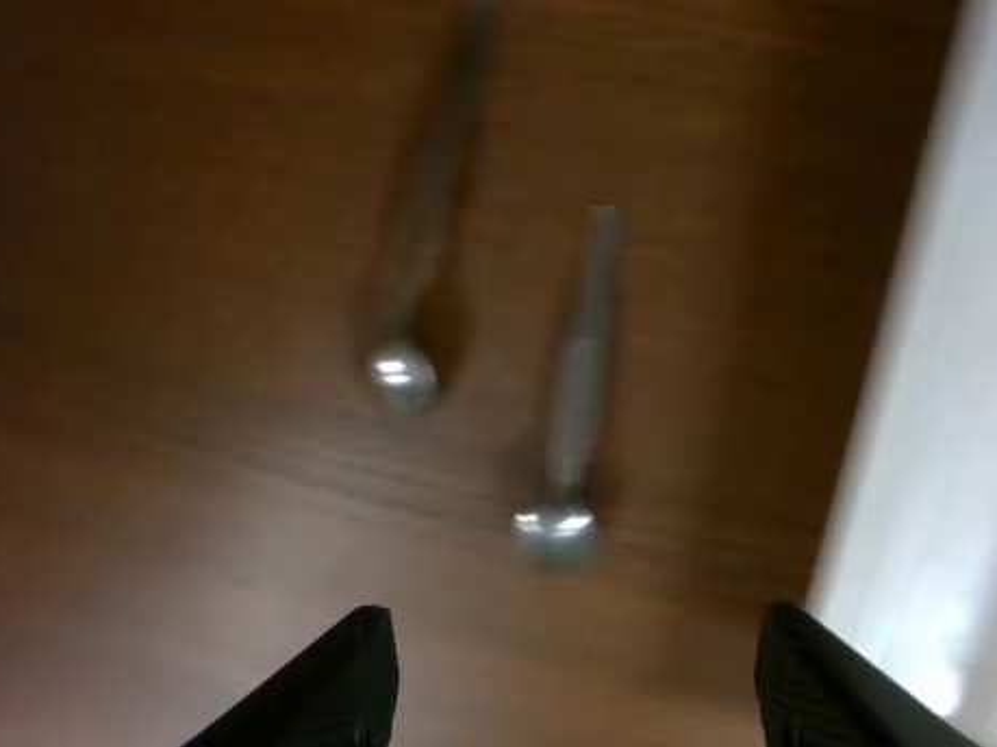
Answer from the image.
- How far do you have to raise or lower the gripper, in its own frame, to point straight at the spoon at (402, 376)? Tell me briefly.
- Shift 2.8 centimeters down.
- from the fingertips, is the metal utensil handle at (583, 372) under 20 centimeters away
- yes
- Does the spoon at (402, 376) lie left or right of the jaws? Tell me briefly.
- Left, no doubt.
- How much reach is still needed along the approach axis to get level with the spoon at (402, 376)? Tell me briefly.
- 14.5 centimeters in the pointing direction.
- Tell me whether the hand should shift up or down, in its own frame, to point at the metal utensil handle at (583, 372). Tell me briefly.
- Move the gripper down.
